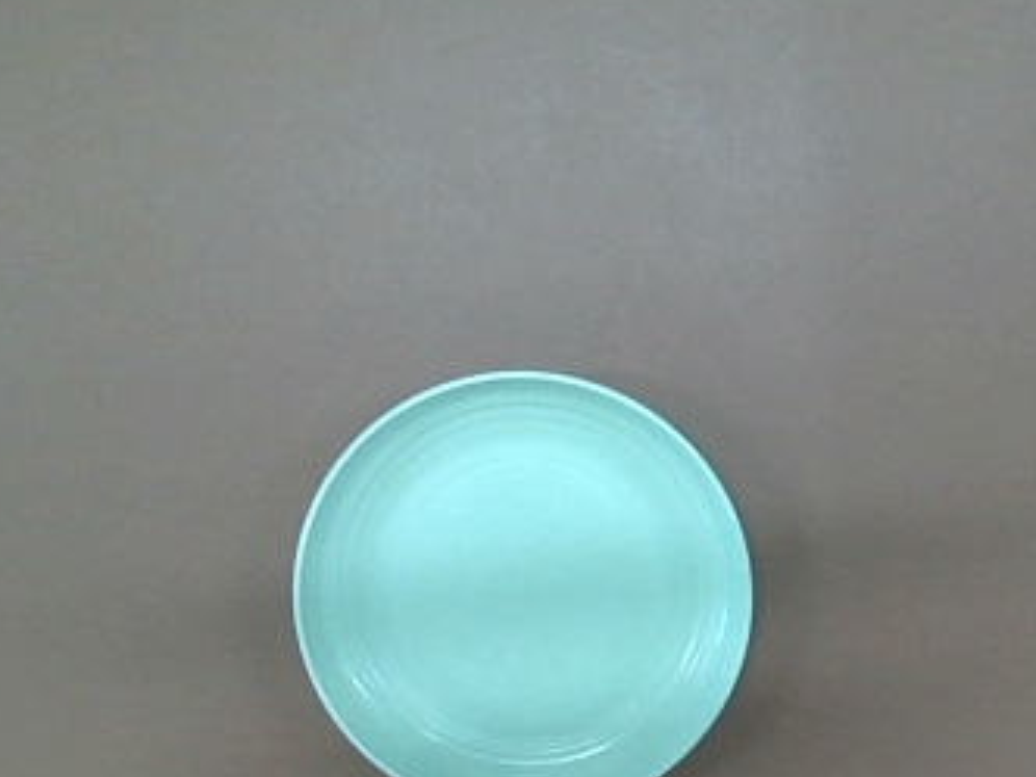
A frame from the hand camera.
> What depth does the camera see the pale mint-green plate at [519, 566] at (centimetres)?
53.8 centimetres
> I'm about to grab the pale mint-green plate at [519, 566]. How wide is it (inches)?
7.7 inches
